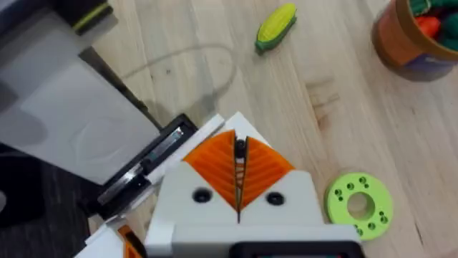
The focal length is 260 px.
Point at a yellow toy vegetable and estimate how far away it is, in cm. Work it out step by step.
Location: (275, 26)
Edges: (265, 20), (284, 35)
Size in the image = √((284 - 265)² + (35 - 20)²) = 24 px
Real size ≈ 3.6 cm
Distance = focal length × real size / size in the image = 260 × 3.6 / 24 = 39.0 cm
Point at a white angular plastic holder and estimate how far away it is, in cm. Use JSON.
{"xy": [207, 130], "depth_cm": 20.6}
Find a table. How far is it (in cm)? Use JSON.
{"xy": [214, 43], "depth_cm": 41.6}
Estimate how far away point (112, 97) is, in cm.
15.1
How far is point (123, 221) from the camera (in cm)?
21.8
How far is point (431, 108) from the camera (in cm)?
40.0
